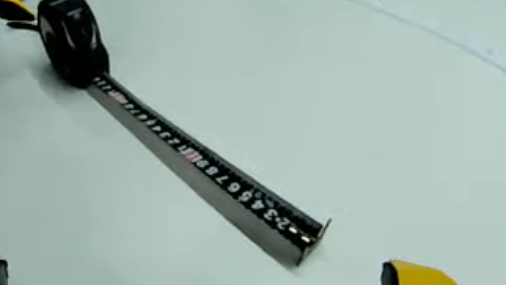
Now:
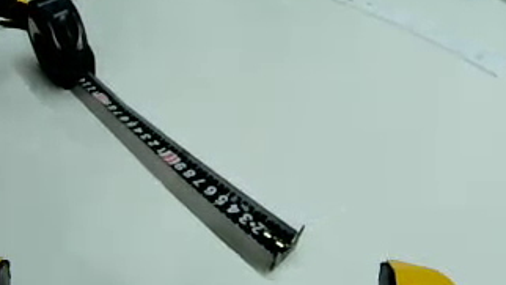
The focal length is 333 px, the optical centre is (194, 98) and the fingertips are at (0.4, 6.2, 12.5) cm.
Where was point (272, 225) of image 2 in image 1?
[298, 220]
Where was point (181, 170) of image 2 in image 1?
[203, 167]
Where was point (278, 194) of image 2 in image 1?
[300, 189]
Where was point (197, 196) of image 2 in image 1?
[221, 192]
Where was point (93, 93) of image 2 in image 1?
[108, 92]
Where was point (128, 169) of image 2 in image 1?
[146, 167]
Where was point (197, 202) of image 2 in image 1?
[221, 199]
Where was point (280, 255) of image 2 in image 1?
[307, 250]
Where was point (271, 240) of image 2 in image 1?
[296, 234]
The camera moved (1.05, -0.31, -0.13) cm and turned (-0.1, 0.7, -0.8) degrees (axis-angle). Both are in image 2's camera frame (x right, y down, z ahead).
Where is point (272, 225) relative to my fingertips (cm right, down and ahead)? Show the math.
In image 1: (298, 220)
Lens distortion: too large to triangulate
Depth by eye: about 17.6 cm
Right of the camera: about 4.5 cm
Down from the camera: about 7.2 cm
From the fingertips = (right, down, depth) - fingertips = (4.5, 7.2, 17.6) - (0.4, 6.2, 12.5) = (4.1, 1.0, 5.1) cm
Would closing now pinch that exact spot? no
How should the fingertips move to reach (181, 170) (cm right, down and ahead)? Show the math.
In image 1: (203, 167)
Lens distortion: small
Corrected for the turn = (203, 167) rotated by (0.1, -0.7, 0.8) degrees = (198, 166)
Shift in x = 198 - 181 = 17 px
Pixels from centre = 198 - 194 = 4 px
Depth = (focal length * move right - pixels from centre * move ahead) / shift = (333 * 1.05 - 4 * (-0.13)) / 17 = (349.65 - (-0.52)) / 17 = 350.17 / 17 = 20.6 cm
Right of the camera = (x - centre x) * depth / focal length = (181 - 194) * 20.6 / 333 = -0.8 cm
Down from the camera = (y - centre y) * depth / focal length = (170 - 98) * 20.6 / 333 = 4.5 cm
From the fingertips = (right, down, depth) - fingertips = (-0.8, 4.5, 20.6) - (0.4, 6.2, 12.5) = (-1.2, -1.7, 8.1) cm
Would closing now pinch that exact spot? no
